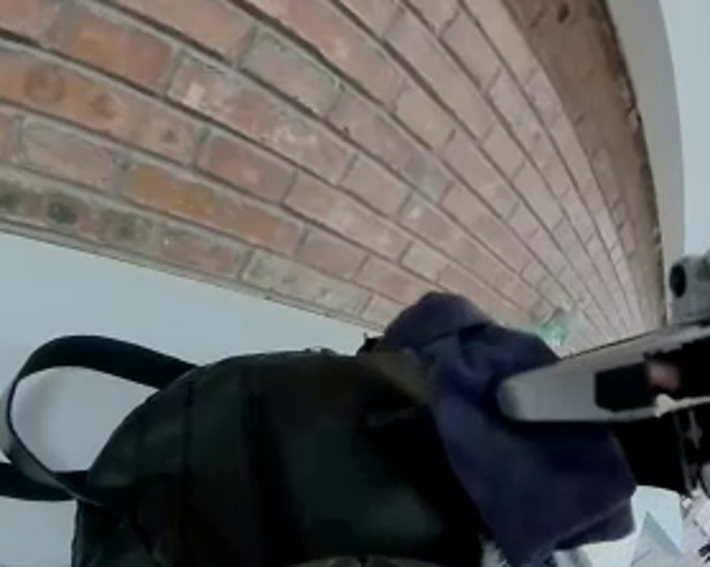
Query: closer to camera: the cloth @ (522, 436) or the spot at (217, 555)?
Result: the spot at (217, 555)
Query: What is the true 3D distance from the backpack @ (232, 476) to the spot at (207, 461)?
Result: roughly 1.9 cm
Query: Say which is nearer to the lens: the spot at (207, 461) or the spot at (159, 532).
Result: the spot at (159, 532)
